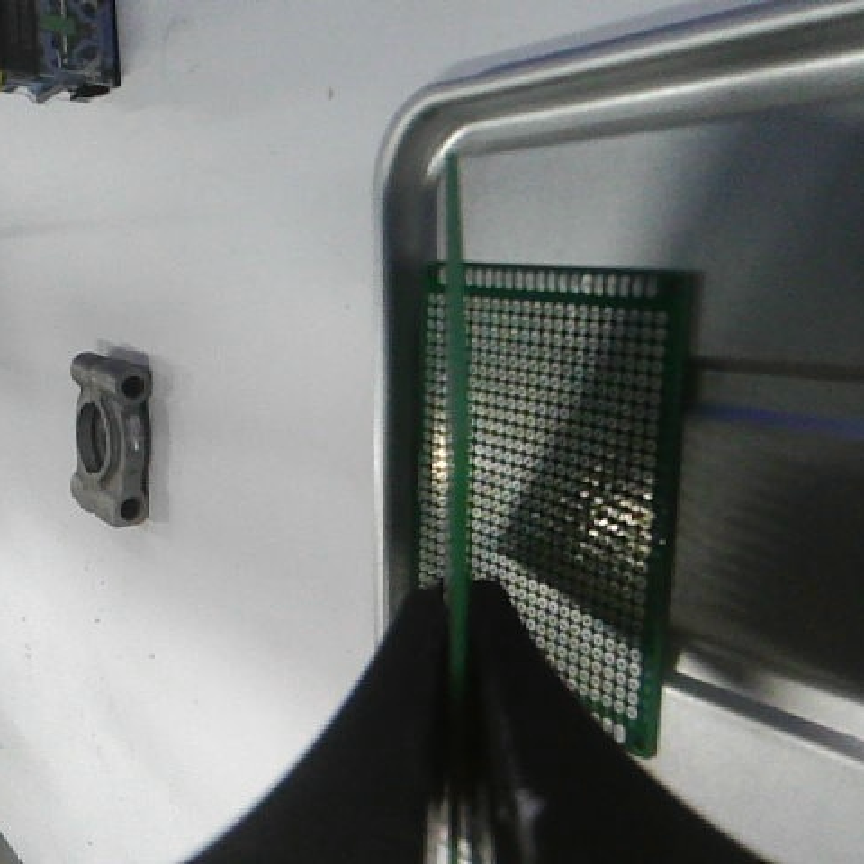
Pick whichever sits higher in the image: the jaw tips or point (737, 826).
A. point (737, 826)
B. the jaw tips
B
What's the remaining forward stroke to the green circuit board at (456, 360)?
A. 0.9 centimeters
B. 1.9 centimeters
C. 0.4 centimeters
B
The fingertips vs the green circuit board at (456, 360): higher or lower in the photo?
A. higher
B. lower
B
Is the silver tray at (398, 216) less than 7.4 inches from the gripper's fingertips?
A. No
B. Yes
B
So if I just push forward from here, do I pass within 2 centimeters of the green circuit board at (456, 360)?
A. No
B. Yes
A
